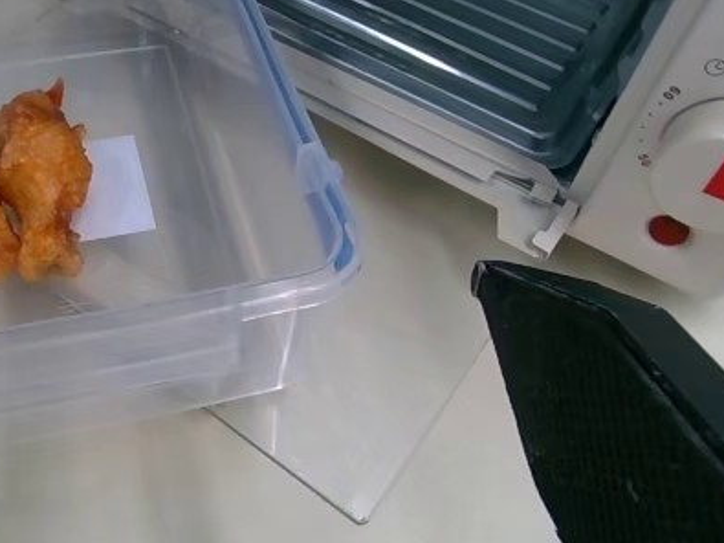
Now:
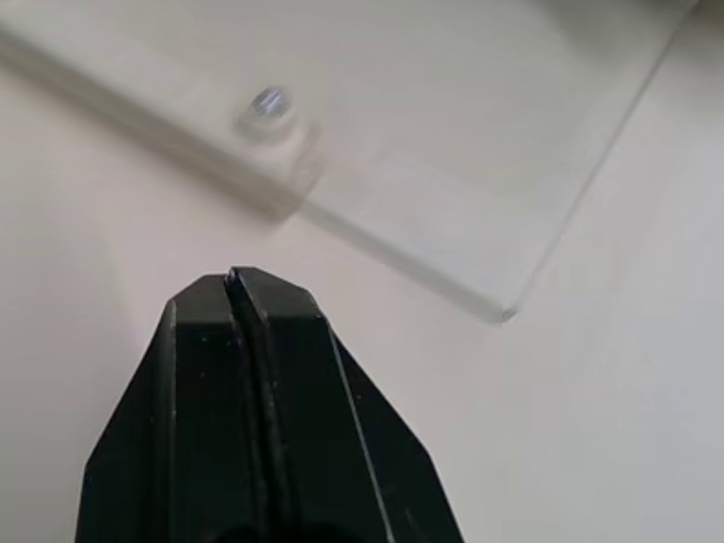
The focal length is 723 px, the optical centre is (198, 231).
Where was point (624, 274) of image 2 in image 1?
[464, 477]
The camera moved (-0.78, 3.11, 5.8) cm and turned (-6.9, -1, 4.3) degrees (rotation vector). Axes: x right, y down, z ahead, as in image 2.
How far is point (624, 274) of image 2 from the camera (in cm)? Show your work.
Match in image 1: (464, 477)
Lens distortion: small
Corrected for the turn = (464, 477) rotated by (6.9, 1, -4.3) degrees = (484, 364)
Shift in x = 484 - 624 = -140 px
Pixels from centre = 484 - 198 = 286 px
Depth = (focal length × move right - pixels from centre × move ahead) / shift = (723 × (-0.78) - 286 × 5.8) / (-140) = (-563.94 - 1658.8) / (-140) = -2222.74 / (-140) = 15.9 cm
